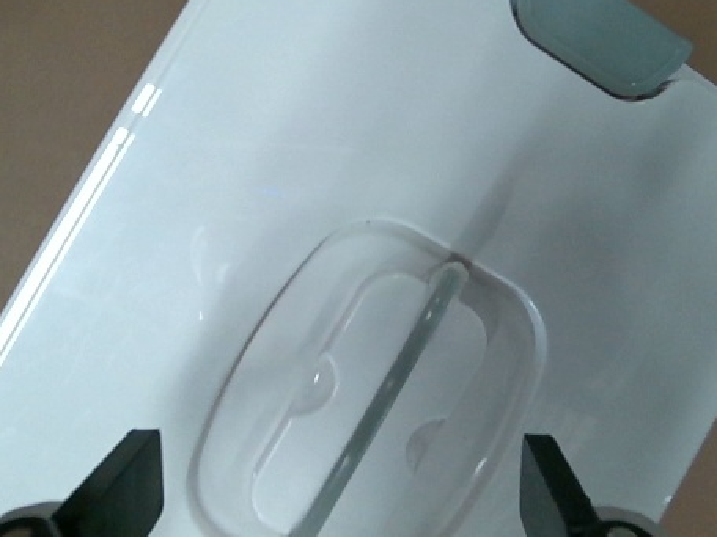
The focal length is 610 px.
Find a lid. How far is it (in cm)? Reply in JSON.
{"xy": [348, 116], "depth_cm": 20.7}
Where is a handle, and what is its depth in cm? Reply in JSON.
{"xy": [381, 407], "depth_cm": 21.4}
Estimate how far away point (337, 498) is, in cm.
21.5
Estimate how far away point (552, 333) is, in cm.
22.0
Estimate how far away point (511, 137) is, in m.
0.215
